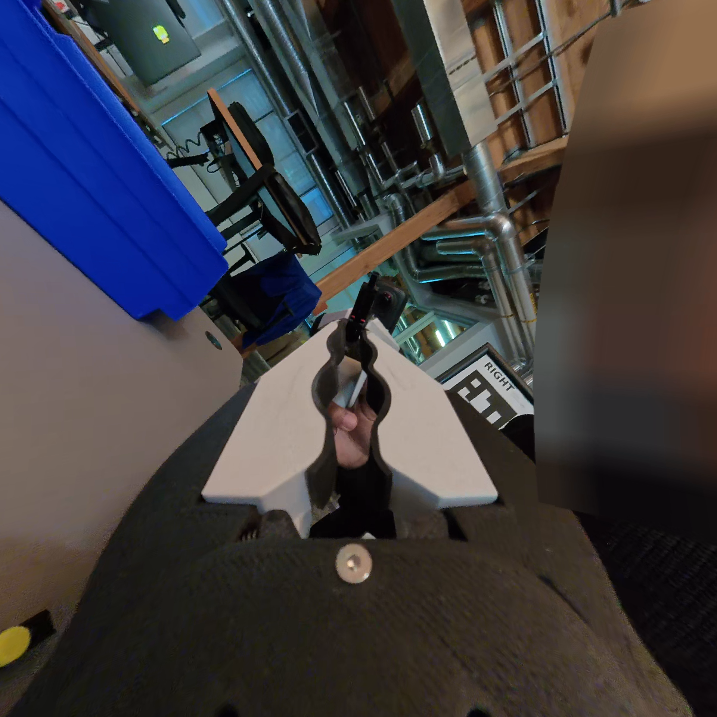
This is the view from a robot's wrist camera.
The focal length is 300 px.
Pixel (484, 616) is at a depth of 2in.
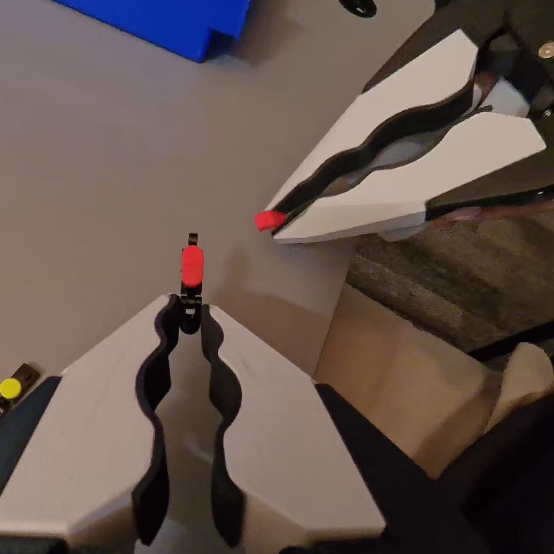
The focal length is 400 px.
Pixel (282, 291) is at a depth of 9in.
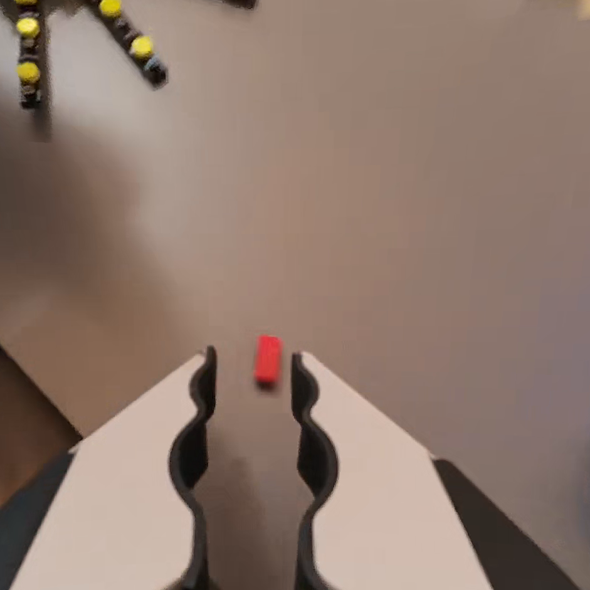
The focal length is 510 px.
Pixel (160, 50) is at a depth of 9in.
